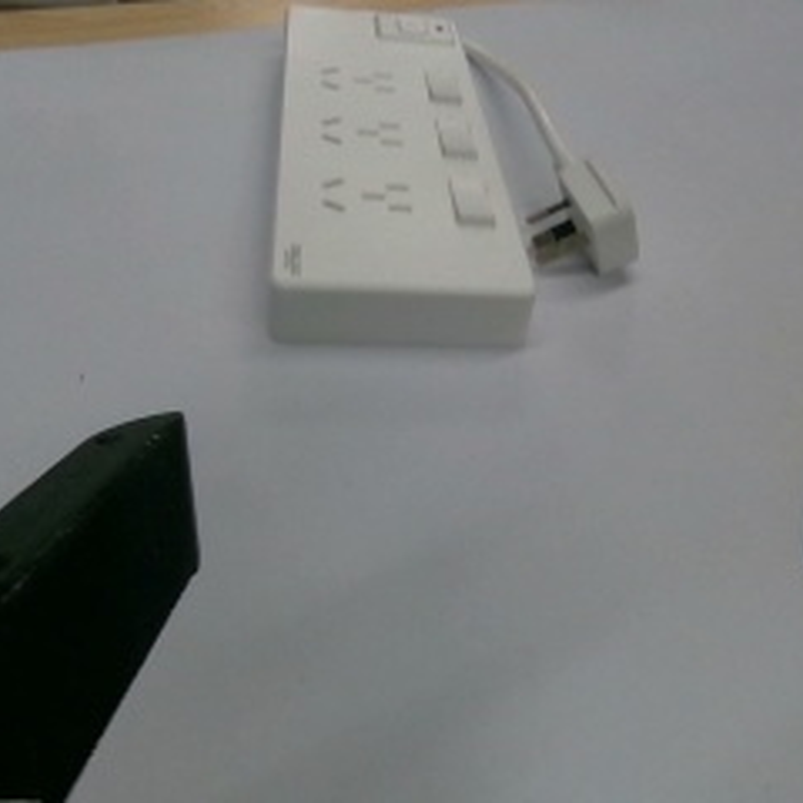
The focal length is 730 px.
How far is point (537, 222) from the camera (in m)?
0.279
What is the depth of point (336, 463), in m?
0.208
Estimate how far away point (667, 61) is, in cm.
44.2
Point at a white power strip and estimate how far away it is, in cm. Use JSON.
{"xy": [403, 269], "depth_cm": 23.3}
